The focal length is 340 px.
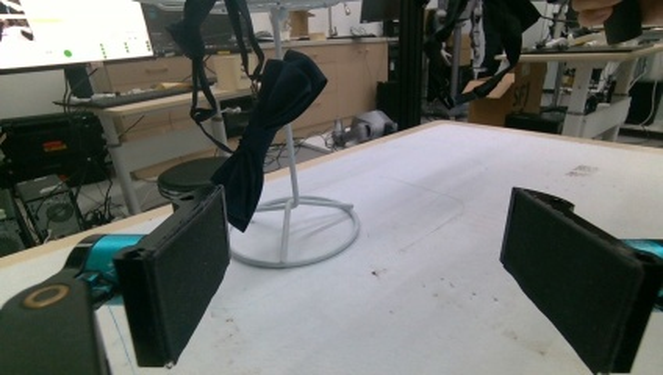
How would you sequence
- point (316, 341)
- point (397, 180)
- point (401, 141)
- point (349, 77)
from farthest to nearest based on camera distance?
point (349, 77) → point (401, 141) → point (397, 180) → point (316, 341)

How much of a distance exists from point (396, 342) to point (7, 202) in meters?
1.583

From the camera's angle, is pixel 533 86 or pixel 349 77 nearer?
pixel 533 86

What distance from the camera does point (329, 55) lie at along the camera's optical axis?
295.1cm

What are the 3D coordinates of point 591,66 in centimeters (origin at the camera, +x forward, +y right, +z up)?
(162.0, 125.1, 58.4)

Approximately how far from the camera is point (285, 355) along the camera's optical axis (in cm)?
20.5

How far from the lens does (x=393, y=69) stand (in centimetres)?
348.4

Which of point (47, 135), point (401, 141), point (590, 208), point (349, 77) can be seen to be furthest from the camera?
point (349, 77)

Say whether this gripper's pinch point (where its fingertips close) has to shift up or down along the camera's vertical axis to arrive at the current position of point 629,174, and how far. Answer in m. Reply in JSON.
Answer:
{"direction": "up", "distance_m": 0.024}

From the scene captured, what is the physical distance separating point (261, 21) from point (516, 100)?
1.937 metres

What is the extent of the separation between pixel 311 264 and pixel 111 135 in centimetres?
163.6

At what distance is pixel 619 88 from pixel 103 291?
296.2 centimetres

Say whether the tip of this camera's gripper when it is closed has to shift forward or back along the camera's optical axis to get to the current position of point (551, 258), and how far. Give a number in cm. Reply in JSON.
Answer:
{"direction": "back", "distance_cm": 4.0}

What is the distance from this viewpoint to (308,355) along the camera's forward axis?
20.4cm

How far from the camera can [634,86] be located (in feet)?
8.225

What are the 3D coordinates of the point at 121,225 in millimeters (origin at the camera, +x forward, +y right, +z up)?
(413, -258, -47)

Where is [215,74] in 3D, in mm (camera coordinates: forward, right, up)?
(1713, -592, 574)

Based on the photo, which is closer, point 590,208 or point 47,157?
point 590,208

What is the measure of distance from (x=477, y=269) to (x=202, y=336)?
0.684 feet

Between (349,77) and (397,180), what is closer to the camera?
(397,180)

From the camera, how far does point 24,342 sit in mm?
48

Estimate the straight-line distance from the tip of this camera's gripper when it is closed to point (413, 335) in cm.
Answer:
13.8

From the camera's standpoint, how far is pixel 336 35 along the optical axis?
3.239m

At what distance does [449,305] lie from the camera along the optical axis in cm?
23.5

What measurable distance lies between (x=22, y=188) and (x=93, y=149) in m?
0.953

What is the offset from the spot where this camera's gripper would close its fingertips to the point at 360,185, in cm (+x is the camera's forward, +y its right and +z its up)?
(32.9, 2.7, 1.1)

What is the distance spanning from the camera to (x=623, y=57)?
1.514 metres
